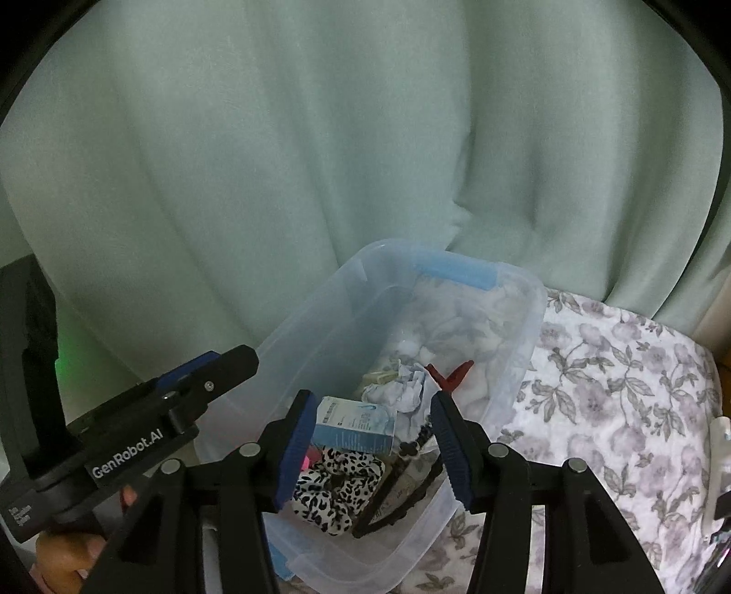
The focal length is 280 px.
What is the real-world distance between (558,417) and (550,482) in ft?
0.96

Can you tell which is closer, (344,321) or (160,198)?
(160,198)

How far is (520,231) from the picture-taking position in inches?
14.61

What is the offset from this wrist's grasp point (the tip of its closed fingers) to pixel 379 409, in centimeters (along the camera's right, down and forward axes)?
(0.8, 4.4, 11.6)

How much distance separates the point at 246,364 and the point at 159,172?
0.626ft

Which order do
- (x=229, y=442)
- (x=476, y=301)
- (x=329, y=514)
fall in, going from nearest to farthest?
(x=329, y=514), (x=229, y=442), (x=476, y=301)

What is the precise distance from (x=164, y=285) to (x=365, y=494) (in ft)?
0.80

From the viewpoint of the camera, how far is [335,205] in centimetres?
39.4

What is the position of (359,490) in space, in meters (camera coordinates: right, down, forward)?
(-0.008, 0.141, 0.202)

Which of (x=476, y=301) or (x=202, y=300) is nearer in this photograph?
(x=202, y=300)

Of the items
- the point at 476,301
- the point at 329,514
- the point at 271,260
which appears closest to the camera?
the point at 329,514

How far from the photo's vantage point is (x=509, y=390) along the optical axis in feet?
0.56

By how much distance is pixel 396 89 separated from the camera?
0.25 m

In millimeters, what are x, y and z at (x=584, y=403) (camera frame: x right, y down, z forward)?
(280, 108, 277)

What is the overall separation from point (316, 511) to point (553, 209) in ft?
1.41

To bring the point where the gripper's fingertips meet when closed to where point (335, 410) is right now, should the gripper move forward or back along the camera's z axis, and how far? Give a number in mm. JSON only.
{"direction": "forward", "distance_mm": 111}

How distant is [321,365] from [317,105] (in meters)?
0.33

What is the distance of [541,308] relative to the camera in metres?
0.21

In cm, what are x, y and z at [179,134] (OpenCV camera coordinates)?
(-16.5, -16.2, 16.0)

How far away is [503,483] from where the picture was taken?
0.196ft

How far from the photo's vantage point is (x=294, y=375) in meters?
0.28

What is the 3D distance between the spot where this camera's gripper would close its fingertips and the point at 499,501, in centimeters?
8.2

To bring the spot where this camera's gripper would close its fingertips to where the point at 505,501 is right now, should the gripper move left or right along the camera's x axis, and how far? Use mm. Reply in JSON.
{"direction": "right", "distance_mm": 33}

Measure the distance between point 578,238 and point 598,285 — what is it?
99 millimetres

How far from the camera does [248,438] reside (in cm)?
24.0

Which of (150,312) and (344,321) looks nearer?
(150,312)

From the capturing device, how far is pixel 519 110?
8.87 inches
